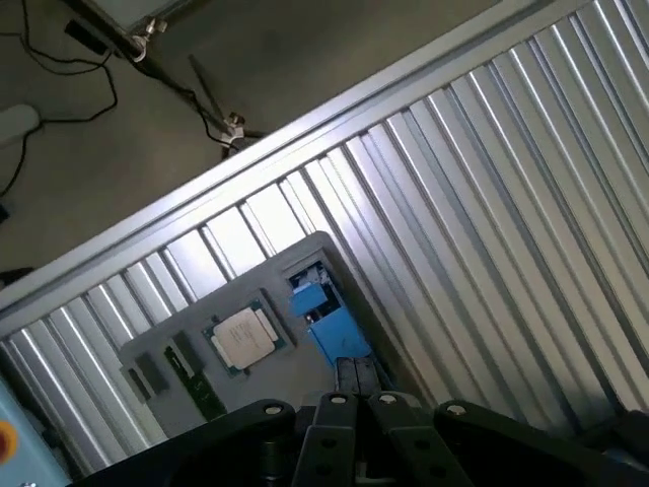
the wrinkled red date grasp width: Not in this picture
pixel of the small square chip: (242, 337)
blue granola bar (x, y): Not in the image
